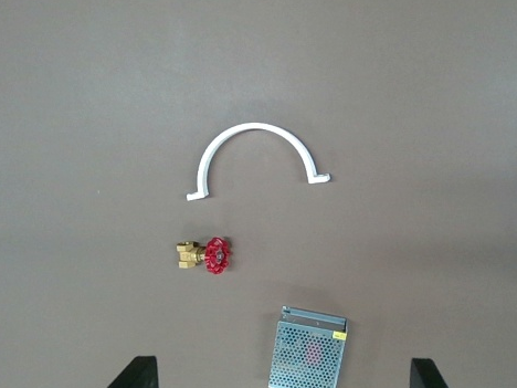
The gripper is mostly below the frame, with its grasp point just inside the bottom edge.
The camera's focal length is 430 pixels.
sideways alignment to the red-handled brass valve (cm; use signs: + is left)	12.3
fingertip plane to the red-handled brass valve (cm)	42.8
